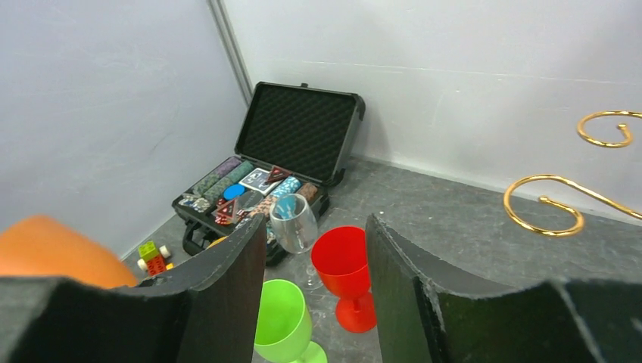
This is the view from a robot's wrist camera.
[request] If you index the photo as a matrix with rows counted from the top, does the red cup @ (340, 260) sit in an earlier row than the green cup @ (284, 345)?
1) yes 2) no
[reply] 1)
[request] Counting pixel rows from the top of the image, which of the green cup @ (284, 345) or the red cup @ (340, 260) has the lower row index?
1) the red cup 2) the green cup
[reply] 1)
